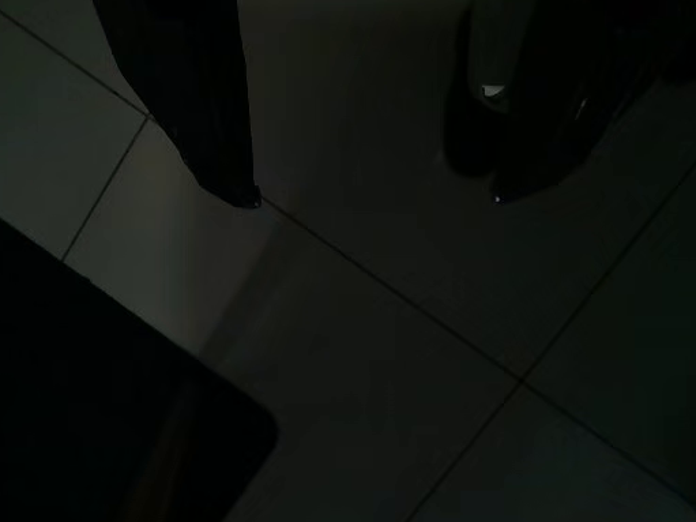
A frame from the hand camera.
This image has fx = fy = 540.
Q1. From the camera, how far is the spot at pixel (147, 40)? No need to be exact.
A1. It's 7cm away.

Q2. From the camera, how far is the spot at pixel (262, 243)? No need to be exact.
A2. It's 67cm away.

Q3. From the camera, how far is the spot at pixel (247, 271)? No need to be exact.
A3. It's 68cm away.

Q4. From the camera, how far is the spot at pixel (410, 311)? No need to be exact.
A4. It's 67cm away.

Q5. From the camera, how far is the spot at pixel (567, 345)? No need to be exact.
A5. It's 66cm away.

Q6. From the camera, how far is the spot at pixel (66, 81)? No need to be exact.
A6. It's 67cm away.

